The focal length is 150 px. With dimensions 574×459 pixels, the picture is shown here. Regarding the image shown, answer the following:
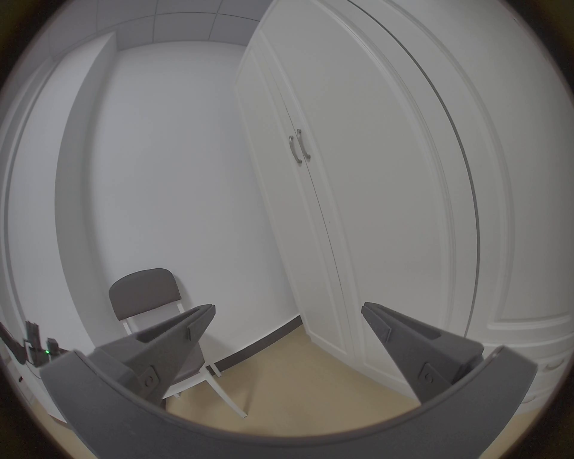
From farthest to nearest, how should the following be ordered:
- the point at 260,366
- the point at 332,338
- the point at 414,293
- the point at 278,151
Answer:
the point at 260,366 → the point at 332,338 → the point at 278,151 → the point at 414,293

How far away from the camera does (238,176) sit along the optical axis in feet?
3.188

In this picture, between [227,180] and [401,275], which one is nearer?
[401,275]

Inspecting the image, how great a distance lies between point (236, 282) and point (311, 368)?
67.9cm

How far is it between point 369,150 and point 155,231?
1011mm

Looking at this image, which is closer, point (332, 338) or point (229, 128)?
point (332, 338)

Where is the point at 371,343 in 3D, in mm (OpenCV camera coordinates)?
(317, 423, 449)

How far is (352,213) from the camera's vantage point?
40.4cm

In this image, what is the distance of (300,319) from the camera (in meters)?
1.118

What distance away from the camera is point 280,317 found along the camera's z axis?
3.396 feet

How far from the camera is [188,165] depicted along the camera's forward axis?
2.636ft

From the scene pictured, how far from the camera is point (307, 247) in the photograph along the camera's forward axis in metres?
0.617

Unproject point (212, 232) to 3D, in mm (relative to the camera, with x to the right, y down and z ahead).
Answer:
(-437, 13, 862)

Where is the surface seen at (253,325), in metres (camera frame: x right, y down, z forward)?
(-0.221, 0.639, 0.927)

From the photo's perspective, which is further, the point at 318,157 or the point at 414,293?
the point at 318,157

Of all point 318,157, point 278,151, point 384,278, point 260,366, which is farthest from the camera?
point 260,366

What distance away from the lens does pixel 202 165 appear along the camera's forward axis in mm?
849

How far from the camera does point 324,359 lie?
0.726 m

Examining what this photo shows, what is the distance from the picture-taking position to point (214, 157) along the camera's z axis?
0.892 m

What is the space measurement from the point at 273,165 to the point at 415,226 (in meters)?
0.567

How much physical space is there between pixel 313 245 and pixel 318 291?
22.3cm

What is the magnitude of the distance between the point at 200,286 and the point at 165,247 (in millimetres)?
298

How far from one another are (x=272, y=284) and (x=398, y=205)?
3.021ft
